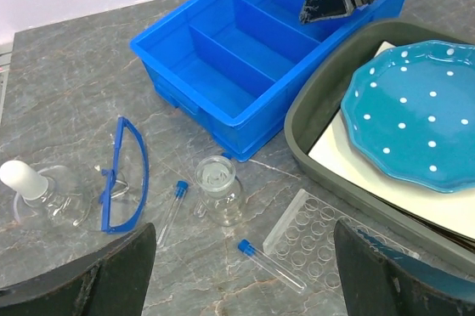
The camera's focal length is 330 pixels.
1. In this wrist camera shot, should the white-capped bottle located at (36,192) be moved to the right or to the left to line up with the gripper? Answer in JSON.
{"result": "right"}
2. For a robot that picked up the blue-capped vial located at (268,264), which way would it carry it to reach the white-capped bottle located at (36,192), left or right in the frame? Answer in JSON.
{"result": "left"}
3. Which way in the image, up or down, should the robot move the blue-capped vial located at (268,264) to put it at the white-capped bottle located at (36,192)? Answer in JSON.
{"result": "up"}
